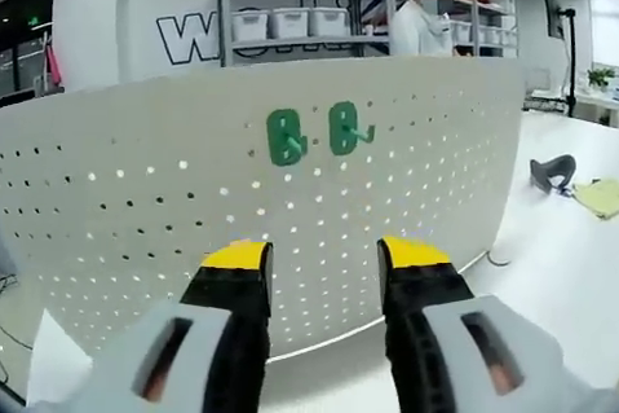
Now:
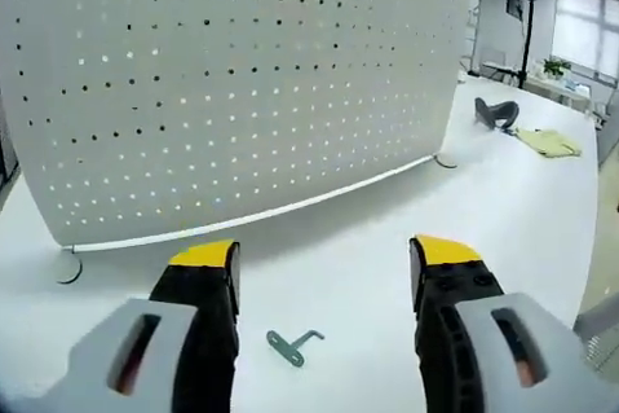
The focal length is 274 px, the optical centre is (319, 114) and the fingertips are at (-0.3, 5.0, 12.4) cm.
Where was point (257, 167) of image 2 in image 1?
[286, 313]
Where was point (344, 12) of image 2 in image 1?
[372, 166]
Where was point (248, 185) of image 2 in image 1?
[280, 325]
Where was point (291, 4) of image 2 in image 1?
[305, 180]
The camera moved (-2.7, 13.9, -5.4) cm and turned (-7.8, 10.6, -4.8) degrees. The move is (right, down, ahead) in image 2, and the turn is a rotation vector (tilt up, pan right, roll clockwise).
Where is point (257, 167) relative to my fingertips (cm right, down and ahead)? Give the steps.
Same point in image 1: (286, 313)
Lens distortion: too large to triangulate
Depth ≈ 32.4 cm
Right of the camera ≈ -7.5 cm
Down from the camera ≈ 6.5 cm
Offset = (right, down, depth) − fingertips = (-7.5, 6.5, 32.4) − (-0.3, 5.0, 12.4) = (-7.2, 1.5, 20.0) cm
Between the fingers? no
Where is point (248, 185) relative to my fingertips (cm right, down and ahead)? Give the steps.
Same point in image 1: (280, 325)
Lens distortion: too large to triangulate
Depth ≈ 32.5 cm
Right of the camera ≈ -8.8 cm
Down from the camera ≈ 8.9 cm
Offset = (right, down, depth) − fingertips = (-8.8, 8.9, 32.5) − (-0.3, 5.0, 12.4) = (-8.5, 3.9, 20.1) cm
Between the fingers? no
